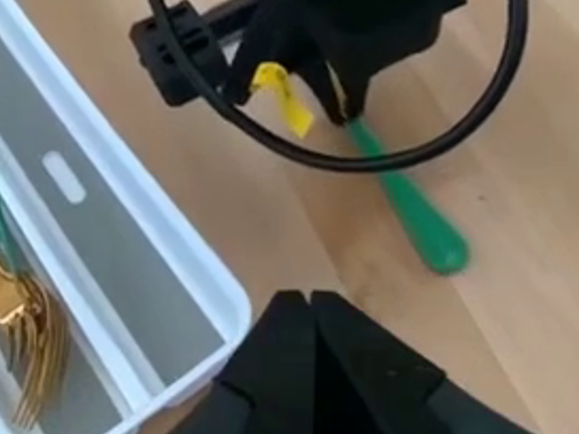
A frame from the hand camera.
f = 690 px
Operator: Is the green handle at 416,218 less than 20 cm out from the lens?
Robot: no
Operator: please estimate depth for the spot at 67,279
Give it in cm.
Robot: roughly 33.3 cm
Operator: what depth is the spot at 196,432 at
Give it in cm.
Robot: roughly 6.4 cm
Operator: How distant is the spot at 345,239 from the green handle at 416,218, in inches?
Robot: roughly 1.5 in
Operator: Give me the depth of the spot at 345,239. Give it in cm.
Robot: roughly 36.6 cm
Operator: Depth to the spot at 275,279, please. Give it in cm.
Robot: roughly 35.8 cm
